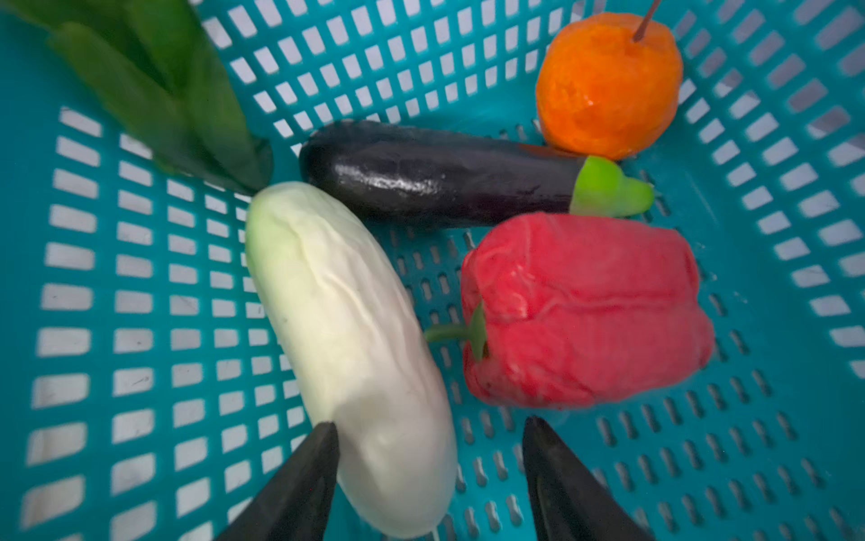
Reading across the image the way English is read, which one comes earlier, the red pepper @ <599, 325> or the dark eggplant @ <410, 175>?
the dark eggplant
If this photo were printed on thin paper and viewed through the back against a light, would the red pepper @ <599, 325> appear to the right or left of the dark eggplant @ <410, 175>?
left
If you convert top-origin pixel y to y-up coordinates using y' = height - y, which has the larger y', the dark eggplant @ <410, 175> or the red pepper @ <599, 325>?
the dark eggplant
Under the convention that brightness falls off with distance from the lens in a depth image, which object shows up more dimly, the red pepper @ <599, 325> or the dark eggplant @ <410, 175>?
the dark eggplant
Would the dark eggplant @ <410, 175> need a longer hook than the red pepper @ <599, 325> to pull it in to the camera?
yes
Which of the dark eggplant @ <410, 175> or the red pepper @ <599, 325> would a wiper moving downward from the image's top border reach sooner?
the dark eggplant
